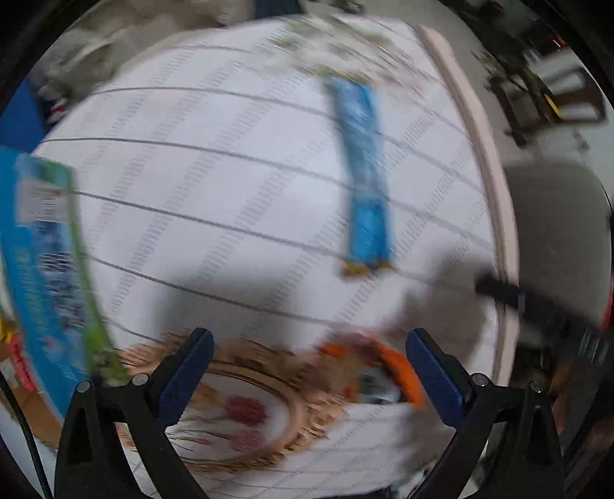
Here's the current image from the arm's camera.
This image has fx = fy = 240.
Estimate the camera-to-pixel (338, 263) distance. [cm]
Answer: approximately 18.6 centimeters
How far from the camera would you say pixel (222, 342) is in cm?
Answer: approximately 18.0 centimeters
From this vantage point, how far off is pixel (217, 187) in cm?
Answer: approximately 16.5 centimeters
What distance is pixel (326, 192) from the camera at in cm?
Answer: approximately 17.8 centimeters
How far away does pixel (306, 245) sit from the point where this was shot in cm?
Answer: approximately 18.1 centimeters
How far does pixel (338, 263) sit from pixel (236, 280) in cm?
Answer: approximately 8.1 centimeters
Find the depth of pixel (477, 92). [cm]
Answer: approximately 18.5 centimeters
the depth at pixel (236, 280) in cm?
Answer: approximately 17.6 centimeters
